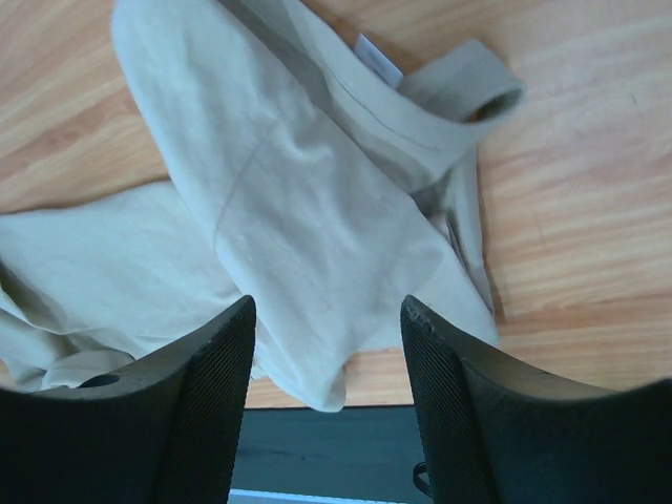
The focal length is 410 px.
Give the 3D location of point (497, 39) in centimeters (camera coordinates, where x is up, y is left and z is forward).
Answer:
(9.1, -7.2, 17.4)

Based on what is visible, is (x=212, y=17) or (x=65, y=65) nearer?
(x=212, y=17)

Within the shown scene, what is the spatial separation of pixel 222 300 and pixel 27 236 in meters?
0.190

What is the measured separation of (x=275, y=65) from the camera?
0.597 feet

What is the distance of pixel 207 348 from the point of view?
9.4cm

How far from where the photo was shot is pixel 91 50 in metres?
0.236

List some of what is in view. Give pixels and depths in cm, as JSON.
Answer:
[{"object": "white label", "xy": [377, 60], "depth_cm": 19.0}]

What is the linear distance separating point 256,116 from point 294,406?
0.253 m

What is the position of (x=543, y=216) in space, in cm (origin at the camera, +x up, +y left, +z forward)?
(1.7, -10.8, 20.6)

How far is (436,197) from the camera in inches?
8.15

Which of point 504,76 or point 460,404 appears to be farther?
point 504,76

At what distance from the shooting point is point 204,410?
0.292 ft

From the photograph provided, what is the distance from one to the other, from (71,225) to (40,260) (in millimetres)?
69

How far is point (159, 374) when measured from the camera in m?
0.078

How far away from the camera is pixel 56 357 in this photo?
1.240 ft

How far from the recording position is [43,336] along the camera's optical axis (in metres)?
0.374

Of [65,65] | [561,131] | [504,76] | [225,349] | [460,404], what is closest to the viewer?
[460,404]

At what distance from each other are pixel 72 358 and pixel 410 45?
37.6cm
